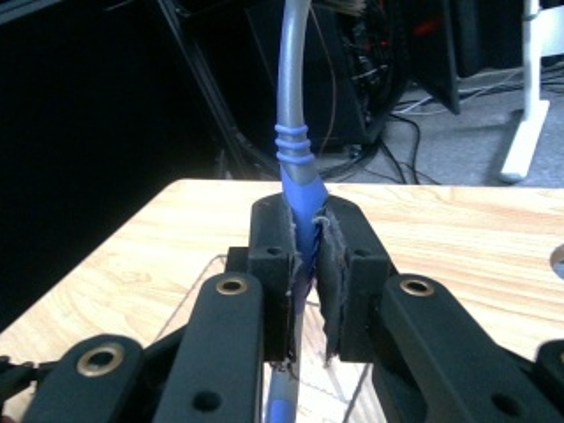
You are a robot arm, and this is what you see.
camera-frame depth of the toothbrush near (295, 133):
0.09m.
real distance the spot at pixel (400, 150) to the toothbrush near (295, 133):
1.53m.
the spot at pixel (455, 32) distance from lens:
1.69m.
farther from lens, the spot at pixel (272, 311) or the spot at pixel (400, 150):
The spot at pixel (400, 150).
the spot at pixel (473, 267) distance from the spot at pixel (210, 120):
1.26m.
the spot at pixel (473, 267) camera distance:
0.30m.
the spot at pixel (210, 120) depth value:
1.43m.
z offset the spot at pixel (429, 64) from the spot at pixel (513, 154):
0.29m.
